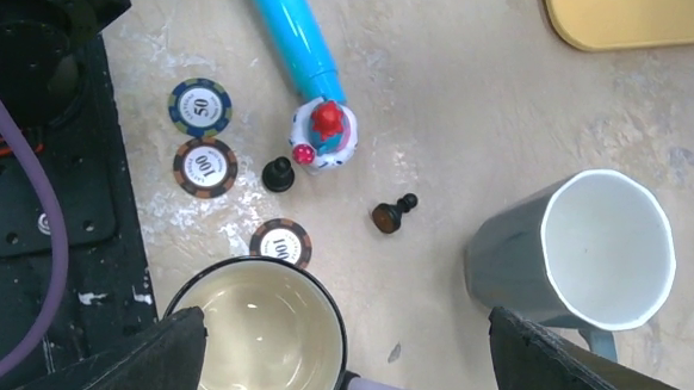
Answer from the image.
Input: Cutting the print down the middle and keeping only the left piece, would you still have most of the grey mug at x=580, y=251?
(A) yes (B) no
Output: (B) no
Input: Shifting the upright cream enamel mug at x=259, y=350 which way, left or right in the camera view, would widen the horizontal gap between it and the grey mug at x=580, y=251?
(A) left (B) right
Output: (A) left
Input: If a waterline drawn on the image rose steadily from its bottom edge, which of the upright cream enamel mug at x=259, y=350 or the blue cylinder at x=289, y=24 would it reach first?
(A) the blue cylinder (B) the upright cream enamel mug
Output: (B) the upright cream enamel mug
